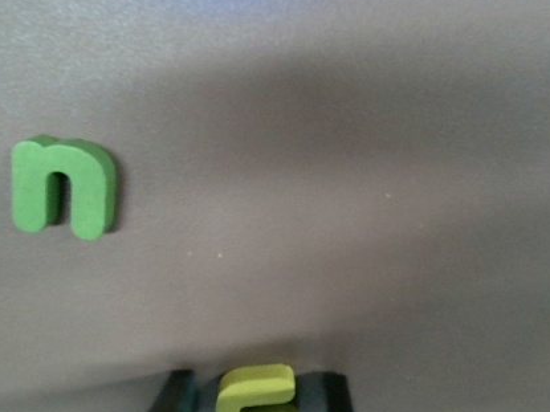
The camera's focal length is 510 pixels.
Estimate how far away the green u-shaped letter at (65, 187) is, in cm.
12.4
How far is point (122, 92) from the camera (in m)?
0.129
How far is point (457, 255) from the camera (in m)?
0.147
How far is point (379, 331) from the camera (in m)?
0.153
